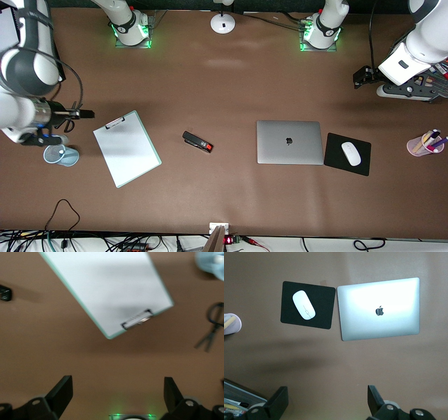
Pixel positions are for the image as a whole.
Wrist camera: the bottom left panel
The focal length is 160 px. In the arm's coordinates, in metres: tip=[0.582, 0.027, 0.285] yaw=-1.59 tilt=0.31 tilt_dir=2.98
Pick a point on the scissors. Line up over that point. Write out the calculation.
Scissors: at (219, 323)
Going straight down, the gripper lands at: (129, 301)
Error right in the picture ≈ 0.262 m
Error up in the picture ≈ -0.065 m
Picture right, in the arm's axes = (cos(yaw), sin(yaw)) = (cos(-1.59), sin(-1.59)) = (-0.019, -1.000)
Picture up, in the arm's axes = (-sin(yaw), cos(yaw)) = (1.000, -0.019)
Move = error right × picture right + error up × picture up = 0.262 × (-0.019, -1.000) + (-0.065) × (1.000, -0.019) = (-0.070, -0.261) m
Goal = tip + move = (0.582, 0.027) + (-0.070, -0.261) = (0.512, -0.234) m
Distance to move = √((-0.070)² + (-0.261)²) = 0.270 m
Lined up before the move (within 0.02 m)? 0.270 ≥ 0.02, so no
